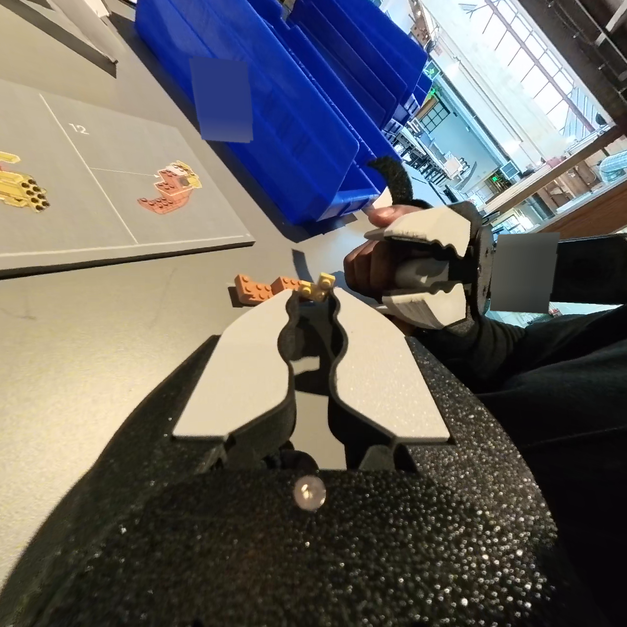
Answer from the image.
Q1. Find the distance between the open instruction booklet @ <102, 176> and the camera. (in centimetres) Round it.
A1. about 16 centimetres

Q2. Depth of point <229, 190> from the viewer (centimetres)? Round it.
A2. about 25 centimetres

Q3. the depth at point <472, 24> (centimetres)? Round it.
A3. about 459 centimetres

